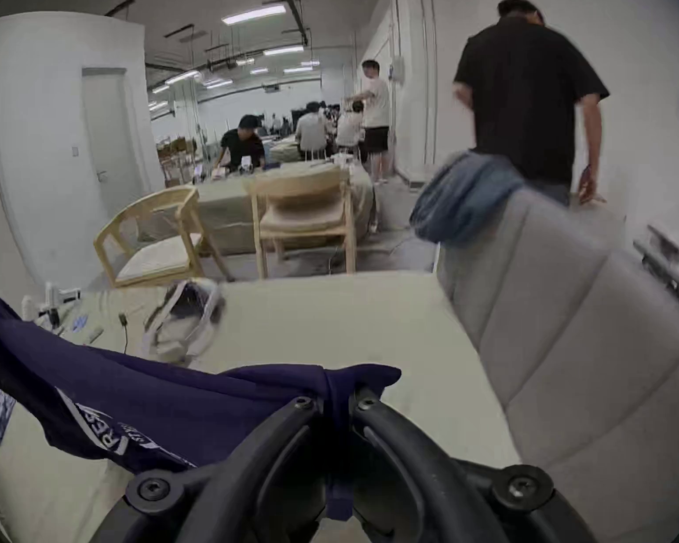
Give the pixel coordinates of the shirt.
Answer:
[335, 389]

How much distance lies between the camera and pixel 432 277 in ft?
2.50

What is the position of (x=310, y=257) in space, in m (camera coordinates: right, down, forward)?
(-0.237, -0.116, 2.049)

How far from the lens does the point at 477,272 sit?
0.44m

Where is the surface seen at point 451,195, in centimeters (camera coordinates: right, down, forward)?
(21.3, -14.6, 43.3)

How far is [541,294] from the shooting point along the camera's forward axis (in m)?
0.27

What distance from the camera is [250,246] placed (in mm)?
1842

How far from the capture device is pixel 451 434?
36.3 cm

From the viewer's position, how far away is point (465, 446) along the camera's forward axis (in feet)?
1.11

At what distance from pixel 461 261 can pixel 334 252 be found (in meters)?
1.62

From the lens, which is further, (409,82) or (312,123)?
(312,123)

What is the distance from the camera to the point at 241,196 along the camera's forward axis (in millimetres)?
1611

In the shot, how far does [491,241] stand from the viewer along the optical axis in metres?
0.38

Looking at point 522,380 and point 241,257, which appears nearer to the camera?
point 522,380

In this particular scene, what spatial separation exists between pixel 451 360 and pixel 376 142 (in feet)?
11.73

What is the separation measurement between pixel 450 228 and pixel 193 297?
68.6 cm

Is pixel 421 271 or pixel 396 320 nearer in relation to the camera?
pixel 396 320

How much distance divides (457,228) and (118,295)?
1.21m
